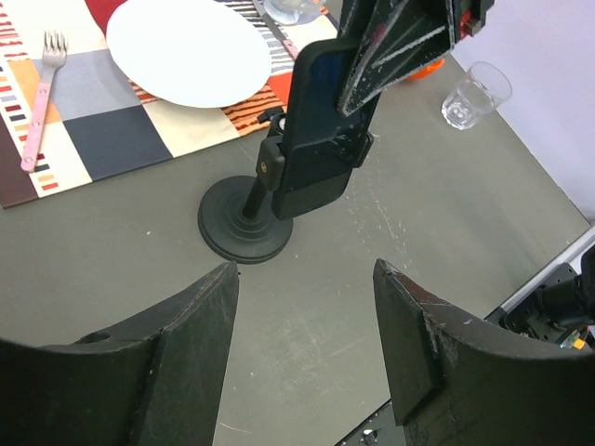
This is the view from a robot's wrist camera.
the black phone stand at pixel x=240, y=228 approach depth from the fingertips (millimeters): 180
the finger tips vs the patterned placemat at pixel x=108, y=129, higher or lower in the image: lower
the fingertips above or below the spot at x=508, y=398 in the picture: above
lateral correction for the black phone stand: left
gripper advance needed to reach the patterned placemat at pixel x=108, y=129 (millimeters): 276
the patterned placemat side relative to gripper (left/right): left
